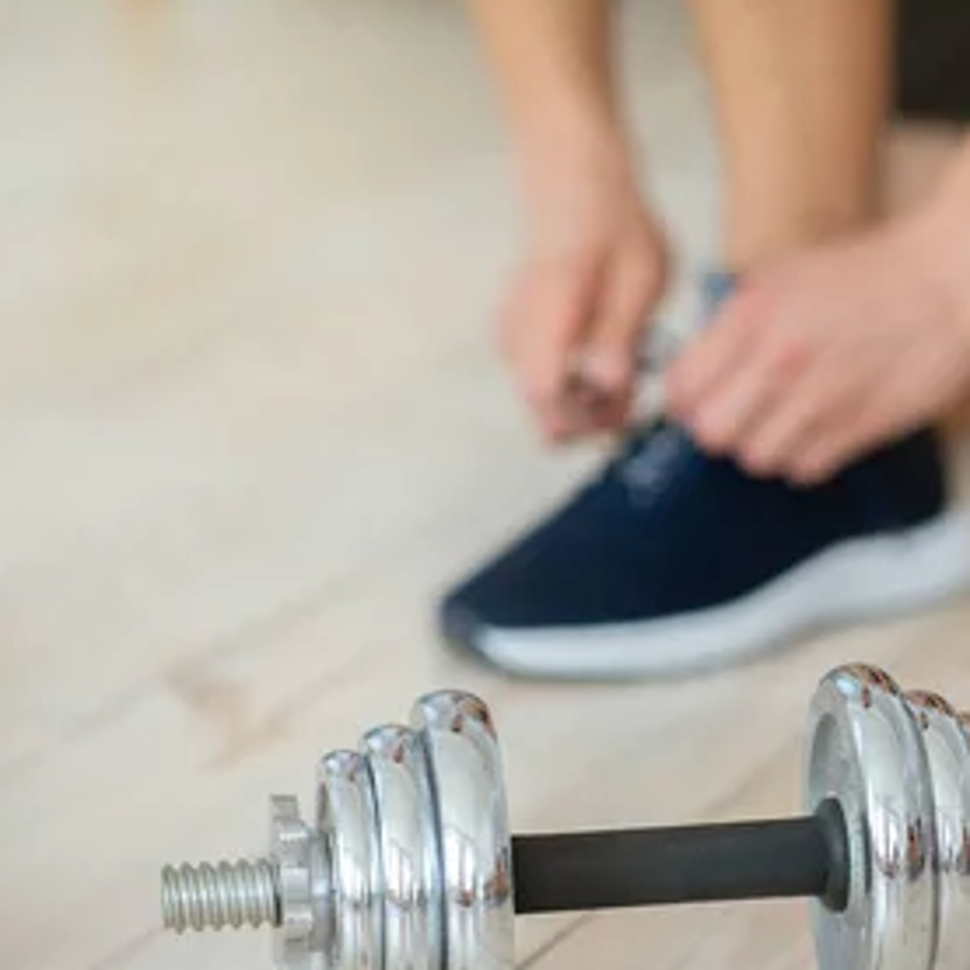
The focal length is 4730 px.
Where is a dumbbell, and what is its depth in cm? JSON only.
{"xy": [463, 877], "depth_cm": 182.6}
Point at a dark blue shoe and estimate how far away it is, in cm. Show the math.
Position in the image: (716, 565)
Edge pixels: (442, 614), (968, 516)
Apparent span = √((968 − 442)² + (614 − 516)²) = 535 px
Actual span ≈ 26.3 cm
Distance from the camera = focal length × actual span / apparent span = 4730 × 26.3 / 535 = 232.5 cm
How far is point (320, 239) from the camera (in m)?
3.070
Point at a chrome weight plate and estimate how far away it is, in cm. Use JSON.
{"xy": [880, 849], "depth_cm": 185.0}
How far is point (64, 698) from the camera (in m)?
2.283
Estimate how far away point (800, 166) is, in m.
2.356
